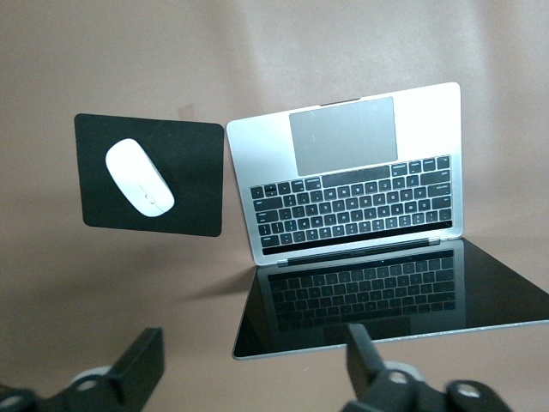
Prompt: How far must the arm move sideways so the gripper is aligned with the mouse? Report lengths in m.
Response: Left 0.183 m.

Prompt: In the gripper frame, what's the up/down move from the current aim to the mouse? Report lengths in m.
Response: Up 0.091 m.

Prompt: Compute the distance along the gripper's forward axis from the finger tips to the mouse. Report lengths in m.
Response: 0.287 m.

